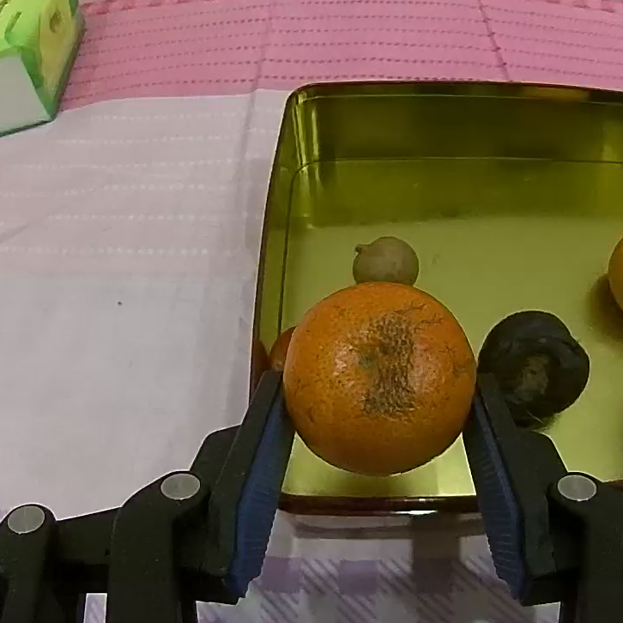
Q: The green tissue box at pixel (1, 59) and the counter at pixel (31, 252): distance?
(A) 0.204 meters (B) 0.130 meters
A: B
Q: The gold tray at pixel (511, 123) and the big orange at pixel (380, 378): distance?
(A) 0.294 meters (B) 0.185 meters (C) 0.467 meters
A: B
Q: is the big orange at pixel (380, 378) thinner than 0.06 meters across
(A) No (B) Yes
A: B
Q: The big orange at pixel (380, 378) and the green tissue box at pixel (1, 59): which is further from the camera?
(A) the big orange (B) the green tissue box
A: B
